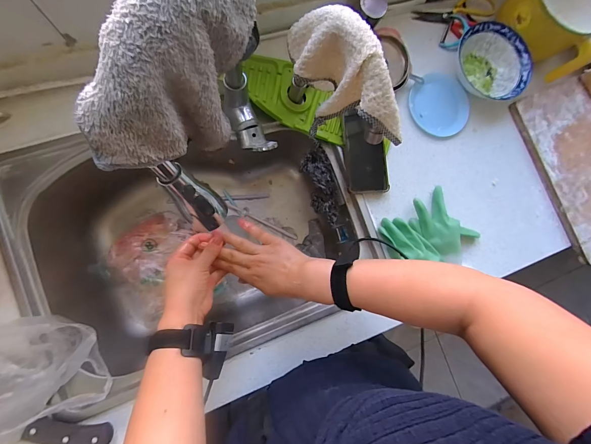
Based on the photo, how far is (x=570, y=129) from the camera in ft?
1.967

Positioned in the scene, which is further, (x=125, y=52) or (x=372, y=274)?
(x=372, y=274)

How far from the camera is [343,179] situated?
0.553 meters

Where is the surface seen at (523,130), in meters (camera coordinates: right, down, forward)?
(0.458, -0.185, 0.596)

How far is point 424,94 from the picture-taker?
57.4 centimetres

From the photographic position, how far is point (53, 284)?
0.536 m

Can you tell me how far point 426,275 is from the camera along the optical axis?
0.302 m

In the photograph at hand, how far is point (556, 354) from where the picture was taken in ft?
0.650

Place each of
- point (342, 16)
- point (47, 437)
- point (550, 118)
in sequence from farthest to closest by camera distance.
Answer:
1. point (550, 118)
2. point (47, 437)
3. point (342, 16)

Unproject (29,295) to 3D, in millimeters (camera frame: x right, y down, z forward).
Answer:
(-406, 112, 452)

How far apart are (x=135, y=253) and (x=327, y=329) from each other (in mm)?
406

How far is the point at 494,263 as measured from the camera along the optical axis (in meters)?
0.578

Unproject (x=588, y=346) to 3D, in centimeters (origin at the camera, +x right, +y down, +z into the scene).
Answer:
(19.6, 8.3, 19.8)

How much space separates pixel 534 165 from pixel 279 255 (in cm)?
56.6

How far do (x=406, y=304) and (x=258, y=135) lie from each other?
31.9 cm

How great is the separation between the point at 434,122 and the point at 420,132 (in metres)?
0.037

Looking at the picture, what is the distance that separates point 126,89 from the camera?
18.9 cm

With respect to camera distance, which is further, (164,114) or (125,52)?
(164,114)

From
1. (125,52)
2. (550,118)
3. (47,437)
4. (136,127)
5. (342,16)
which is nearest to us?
(125,52)

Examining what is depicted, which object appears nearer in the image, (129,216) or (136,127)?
(136,127)

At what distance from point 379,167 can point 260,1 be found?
1.092ft

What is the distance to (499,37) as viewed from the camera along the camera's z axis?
0.565 m

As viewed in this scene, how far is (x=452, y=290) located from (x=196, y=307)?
0.951 ft
